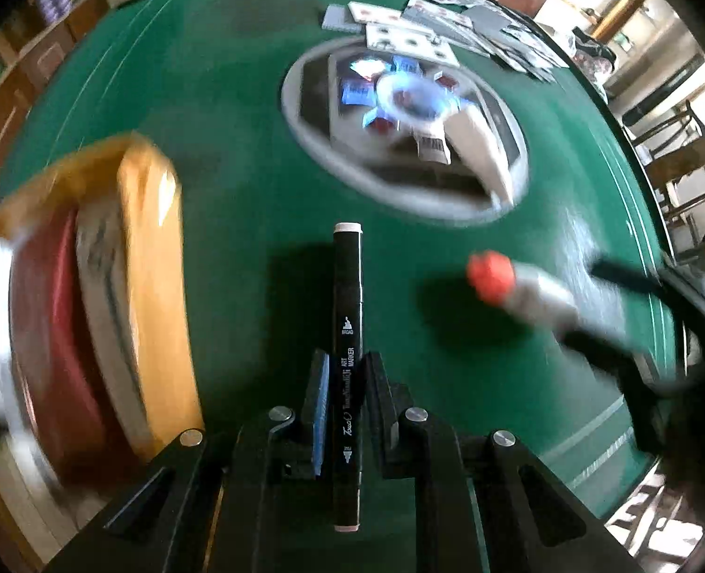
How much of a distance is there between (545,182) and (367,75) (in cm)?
16.3

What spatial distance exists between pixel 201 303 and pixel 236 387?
1.71 inches

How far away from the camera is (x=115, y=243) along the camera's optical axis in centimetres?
10.3

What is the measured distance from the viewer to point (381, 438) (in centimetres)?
7.4

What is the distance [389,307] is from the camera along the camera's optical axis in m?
0.142

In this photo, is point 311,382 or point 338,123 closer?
point 311,382

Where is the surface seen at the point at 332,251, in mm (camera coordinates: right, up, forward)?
(-10, 17, 143)

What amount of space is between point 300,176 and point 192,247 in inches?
2.72

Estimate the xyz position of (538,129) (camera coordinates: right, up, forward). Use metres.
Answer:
(0.178, 0.150, 0.203)

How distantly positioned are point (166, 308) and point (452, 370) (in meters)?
0.140

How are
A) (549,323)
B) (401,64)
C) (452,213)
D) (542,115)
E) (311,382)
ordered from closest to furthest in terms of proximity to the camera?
(311,382) < (549,323) < (452,213) < (401,64) < (542,115)

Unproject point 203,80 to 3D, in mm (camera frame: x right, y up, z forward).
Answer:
(-111, 156, 155)

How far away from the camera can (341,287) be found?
0.401 feet

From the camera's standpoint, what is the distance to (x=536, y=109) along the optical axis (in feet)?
0.694

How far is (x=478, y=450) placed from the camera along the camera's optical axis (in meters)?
0.067

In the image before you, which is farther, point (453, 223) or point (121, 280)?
point (453, 223)

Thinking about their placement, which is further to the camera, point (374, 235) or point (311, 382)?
point (374, 235)

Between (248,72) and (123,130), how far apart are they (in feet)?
0.335

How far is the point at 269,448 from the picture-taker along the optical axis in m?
0.063

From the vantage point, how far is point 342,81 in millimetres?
169

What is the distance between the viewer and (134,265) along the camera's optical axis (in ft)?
0.269

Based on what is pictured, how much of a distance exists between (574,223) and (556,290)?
105 millimetres

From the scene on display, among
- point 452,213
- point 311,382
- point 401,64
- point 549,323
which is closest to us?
point 311,382
